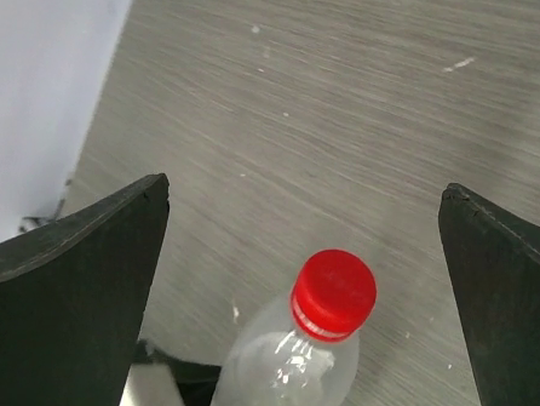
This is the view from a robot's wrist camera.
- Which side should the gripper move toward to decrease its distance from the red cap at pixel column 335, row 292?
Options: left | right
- right
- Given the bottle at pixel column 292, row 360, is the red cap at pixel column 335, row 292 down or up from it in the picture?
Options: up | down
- up
